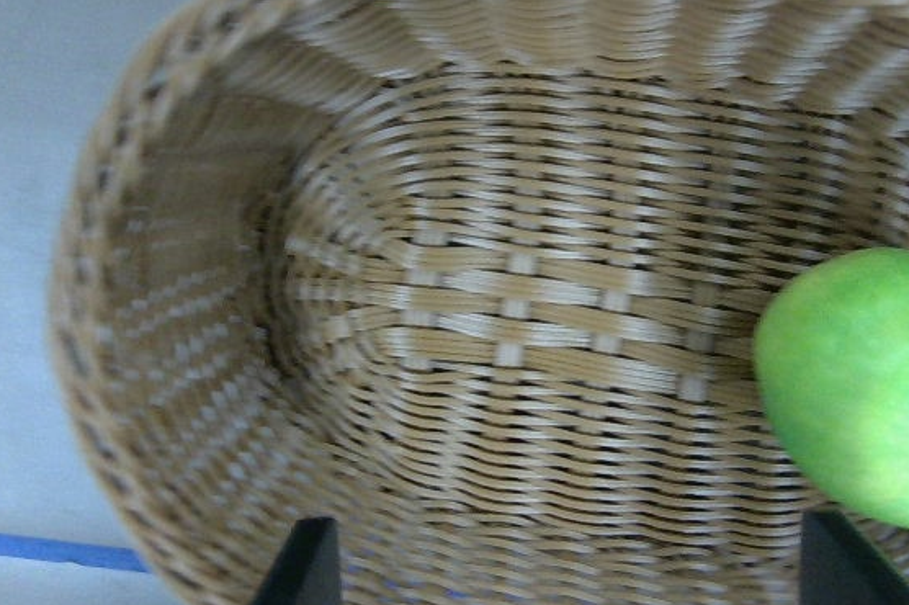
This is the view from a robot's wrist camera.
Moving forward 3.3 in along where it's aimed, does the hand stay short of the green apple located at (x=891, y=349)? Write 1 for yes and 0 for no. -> 0
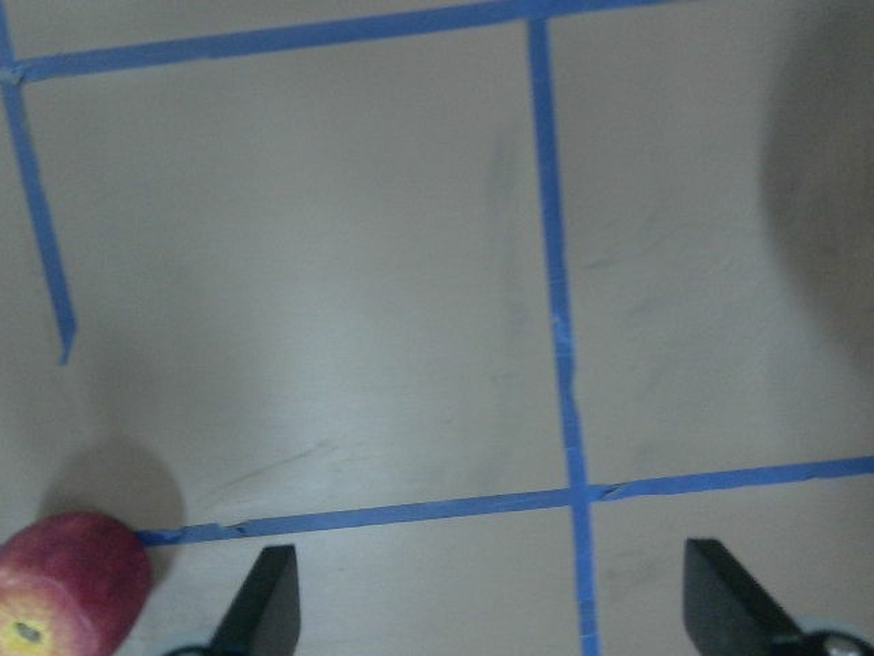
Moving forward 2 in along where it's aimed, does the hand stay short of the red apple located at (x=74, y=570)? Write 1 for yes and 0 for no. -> 1
